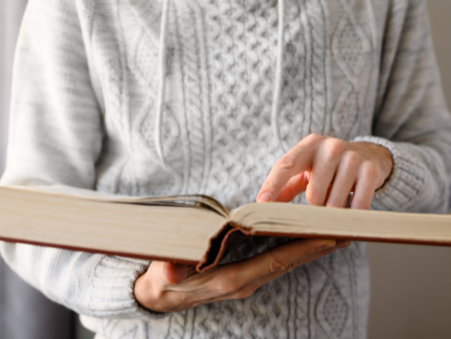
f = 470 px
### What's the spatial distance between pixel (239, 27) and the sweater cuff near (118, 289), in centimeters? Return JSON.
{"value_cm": 30.0}

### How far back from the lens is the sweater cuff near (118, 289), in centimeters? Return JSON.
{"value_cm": 42.0}

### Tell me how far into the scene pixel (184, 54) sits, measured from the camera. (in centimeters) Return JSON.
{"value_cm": 52.5}

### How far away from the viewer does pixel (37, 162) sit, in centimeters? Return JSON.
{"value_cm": 52.4}

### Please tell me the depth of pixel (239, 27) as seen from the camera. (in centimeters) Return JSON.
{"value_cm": 51.8}

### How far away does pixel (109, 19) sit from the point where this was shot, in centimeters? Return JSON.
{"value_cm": 53.1}

